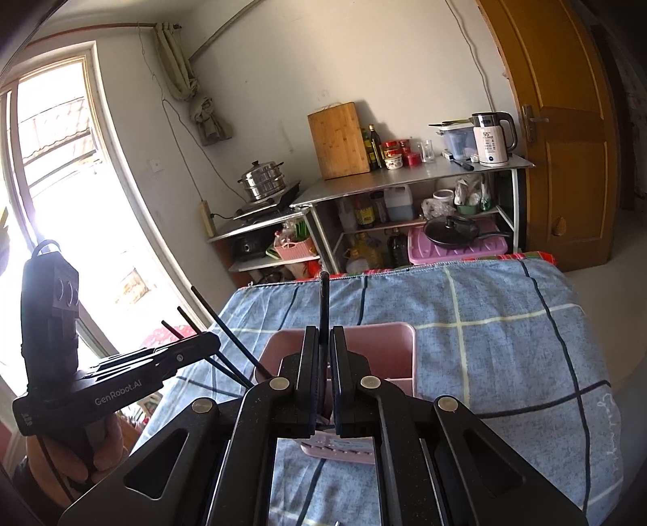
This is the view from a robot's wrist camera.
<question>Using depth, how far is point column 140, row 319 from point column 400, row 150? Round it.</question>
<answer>343 cm</answer>
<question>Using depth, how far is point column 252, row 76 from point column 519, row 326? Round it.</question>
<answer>184 cm</answer>
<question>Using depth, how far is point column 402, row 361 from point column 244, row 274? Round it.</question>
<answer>164 cm</answer>
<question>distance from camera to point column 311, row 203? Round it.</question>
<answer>120 cm</answer>
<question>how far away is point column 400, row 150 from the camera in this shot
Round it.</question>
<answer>126 cm</answer>
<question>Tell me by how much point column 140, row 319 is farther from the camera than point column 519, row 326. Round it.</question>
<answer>235 cm</answer>
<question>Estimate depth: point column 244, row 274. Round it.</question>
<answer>173 cm</answer>
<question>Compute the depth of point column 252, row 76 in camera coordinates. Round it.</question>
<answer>123 cm</answer>
